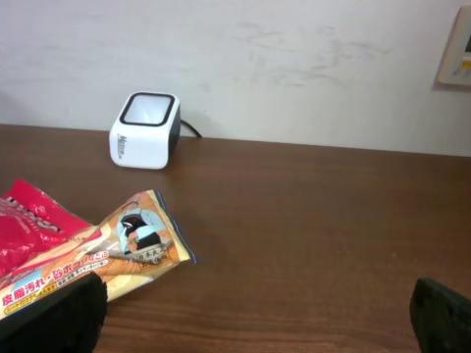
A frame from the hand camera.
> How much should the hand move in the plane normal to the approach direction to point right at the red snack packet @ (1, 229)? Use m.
Left by 0.227 m, then down by 0.089 m
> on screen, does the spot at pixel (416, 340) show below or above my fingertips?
Below
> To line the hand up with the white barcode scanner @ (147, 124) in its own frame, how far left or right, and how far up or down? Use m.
Left by 0.172 m, then down by 0.060 m
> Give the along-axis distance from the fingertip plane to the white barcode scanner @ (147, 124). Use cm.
40.6 cm
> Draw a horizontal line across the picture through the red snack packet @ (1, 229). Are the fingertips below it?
Yes
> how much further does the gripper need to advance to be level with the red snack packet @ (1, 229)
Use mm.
160 mm
